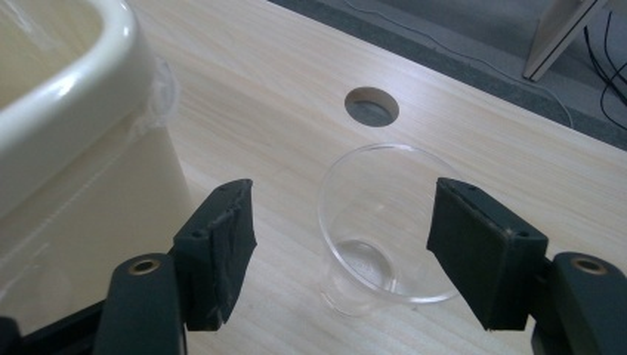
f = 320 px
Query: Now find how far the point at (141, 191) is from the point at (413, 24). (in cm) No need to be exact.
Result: 161
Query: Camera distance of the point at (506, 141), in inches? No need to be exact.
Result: 11
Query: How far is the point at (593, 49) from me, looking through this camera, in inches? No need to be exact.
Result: 59
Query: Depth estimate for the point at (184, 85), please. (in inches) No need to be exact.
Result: 11
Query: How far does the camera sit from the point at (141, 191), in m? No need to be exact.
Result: 0.12
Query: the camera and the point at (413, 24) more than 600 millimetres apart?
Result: Yes
